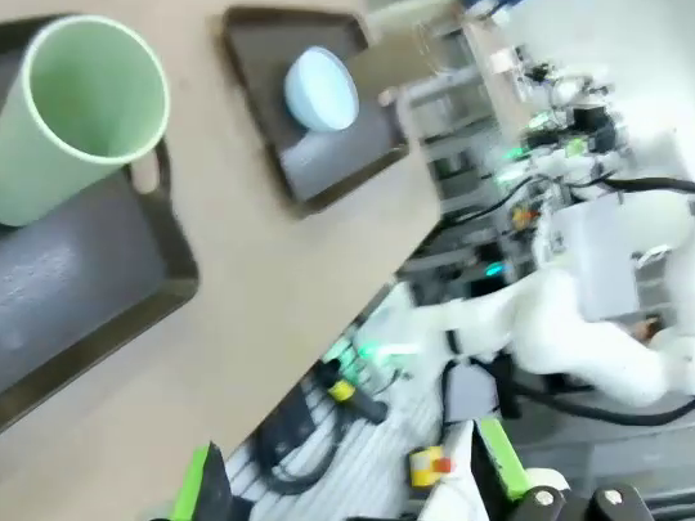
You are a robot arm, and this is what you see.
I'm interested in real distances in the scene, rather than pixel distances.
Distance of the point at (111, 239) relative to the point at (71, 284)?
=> 5.9 cm.
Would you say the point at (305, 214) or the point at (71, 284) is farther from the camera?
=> The point at (305, 214).
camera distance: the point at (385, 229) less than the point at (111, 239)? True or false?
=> False.
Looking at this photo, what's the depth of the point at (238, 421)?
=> 49.4 cm.
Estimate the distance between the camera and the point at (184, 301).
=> 41.7 cm.
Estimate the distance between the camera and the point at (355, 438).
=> 94.6 cm.
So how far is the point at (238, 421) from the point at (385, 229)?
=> 52.5 cm.
